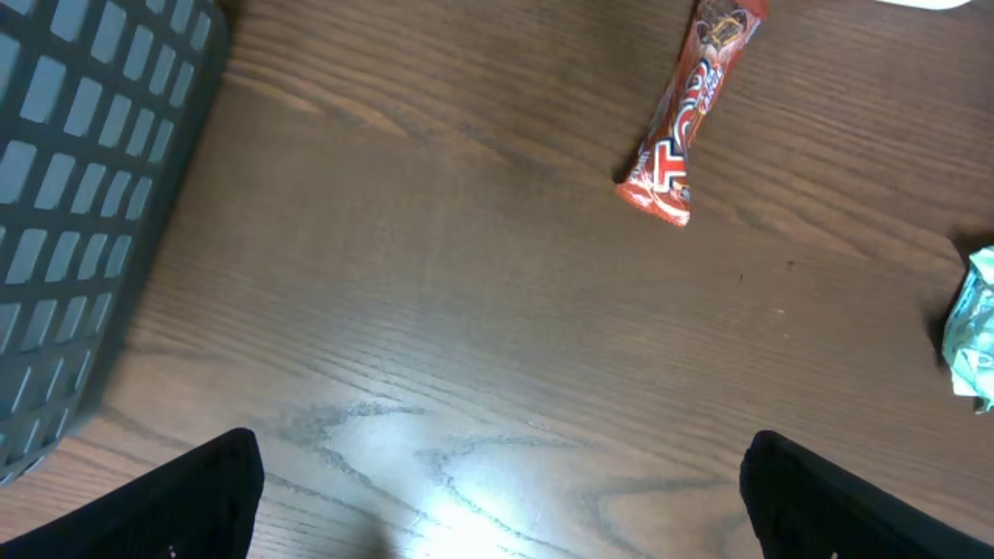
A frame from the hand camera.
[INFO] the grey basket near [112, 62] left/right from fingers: 18.5 cm to the left
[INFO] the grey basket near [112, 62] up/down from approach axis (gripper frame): 6.1 cm up
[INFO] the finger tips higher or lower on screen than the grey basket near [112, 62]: lower
